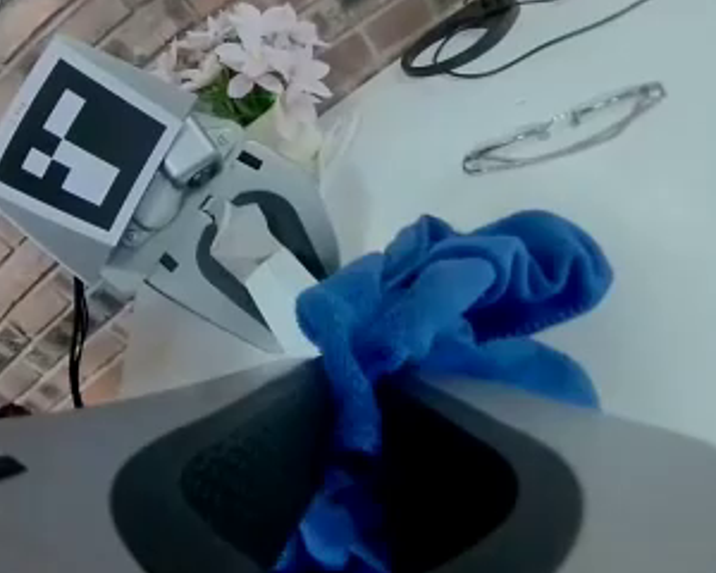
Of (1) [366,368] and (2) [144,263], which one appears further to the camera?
(2) [144,263]

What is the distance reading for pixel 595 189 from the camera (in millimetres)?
181

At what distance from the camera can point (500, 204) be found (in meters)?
0.215

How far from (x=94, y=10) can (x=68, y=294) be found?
41.9 cm

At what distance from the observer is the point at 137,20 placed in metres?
0.312

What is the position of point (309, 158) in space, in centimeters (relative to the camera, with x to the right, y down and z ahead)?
(-5.5, -13.9, 37.8)

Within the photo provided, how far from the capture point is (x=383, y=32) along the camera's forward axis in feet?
1.414

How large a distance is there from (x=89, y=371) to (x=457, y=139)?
702mm

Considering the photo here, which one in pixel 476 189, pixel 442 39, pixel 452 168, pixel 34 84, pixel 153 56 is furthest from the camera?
pixel 442 39

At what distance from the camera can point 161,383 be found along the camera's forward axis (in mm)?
294

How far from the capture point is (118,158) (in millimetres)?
122

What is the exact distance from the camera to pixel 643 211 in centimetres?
15.7

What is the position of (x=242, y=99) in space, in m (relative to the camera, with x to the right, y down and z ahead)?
(-0.124, -0.190, 0.329)

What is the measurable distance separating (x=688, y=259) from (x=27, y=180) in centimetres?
27.9

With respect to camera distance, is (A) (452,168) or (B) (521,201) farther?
(A) (452,168)

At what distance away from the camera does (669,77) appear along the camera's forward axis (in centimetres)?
18.0

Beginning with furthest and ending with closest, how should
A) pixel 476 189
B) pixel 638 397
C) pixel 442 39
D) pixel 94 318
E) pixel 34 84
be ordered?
pixel 94 318 > pixel 442 39 > pixel 476 189 > pixel 638 397 > pixel 34 84

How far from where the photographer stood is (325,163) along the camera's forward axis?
0.366 meters

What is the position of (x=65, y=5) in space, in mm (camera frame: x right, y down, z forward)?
(-360, -303, 267)

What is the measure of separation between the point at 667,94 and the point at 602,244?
137mm

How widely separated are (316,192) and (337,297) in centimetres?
11.1

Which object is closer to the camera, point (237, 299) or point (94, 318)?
point (237, 299)

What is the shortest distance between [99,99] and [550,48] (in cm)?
37.6
